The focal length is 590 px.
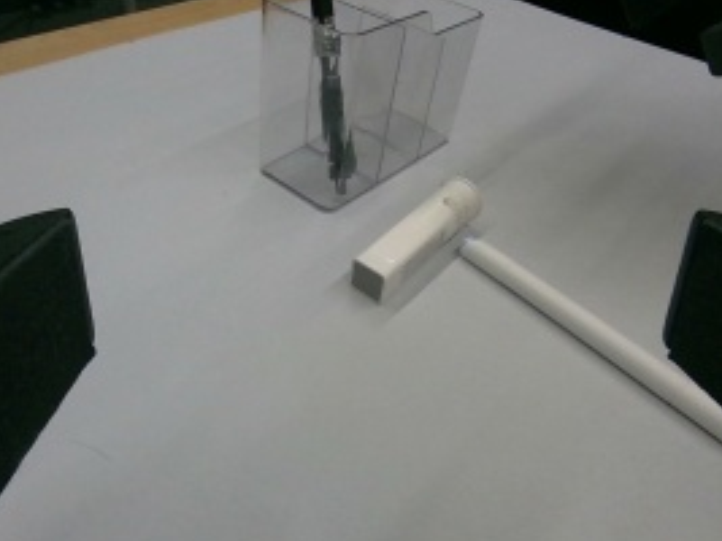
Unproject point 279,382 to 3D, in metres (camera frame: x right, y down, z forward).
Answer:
(-0.033, 0.046, 0.240)

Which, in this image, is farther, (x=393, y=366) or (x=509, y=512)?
(x=393, y=366)

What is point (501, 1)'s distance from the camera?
0.639m

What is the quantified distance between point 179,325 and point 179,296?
0.018m

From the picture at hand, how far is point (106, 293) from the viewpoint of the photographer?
26.4cm

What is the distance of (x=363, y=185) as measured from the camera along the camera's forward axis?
1.104 feet

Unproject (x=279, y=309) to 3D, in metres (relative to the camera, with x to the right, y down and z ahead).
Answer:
(-0.038, 0.018, 0.270)

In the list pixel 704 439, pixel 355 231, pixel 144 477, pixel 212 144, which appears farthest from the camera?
pixel 212 144

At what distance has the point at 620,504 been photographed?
0.221 metres

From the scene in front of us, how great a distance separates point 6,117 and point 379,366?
29.1 centimetres

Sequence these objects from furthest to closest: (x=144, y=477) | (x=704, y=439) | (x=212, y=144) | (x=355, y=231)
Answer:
(x=212, y=144), (x=355, y=231), (x=704, y=439), (x=144, y=477)

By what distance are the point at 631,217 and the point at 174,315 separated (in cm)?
27.1

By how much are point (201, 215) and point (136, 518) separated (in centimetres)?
16.5

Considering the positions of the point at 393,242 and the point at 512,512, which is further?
the point at 393,242

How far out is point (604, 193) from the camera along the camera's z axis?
375 mm

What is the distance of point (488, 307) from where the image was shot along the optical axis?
28.8 cm

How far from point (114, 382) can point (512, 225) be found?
0.226 metres

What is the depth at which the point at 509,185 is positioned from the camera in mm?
370

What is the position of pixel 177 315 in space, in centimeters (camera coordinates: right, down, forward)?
(-8.2, 2.0, 25.9)

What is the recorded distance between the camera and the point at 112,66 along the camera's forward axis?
1.385 ft

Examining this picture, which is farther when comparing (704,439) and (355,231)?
(355,231)

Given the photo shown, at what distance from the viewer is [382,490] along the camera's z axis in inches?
8.33

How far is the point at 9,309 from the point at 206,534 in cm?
15.1
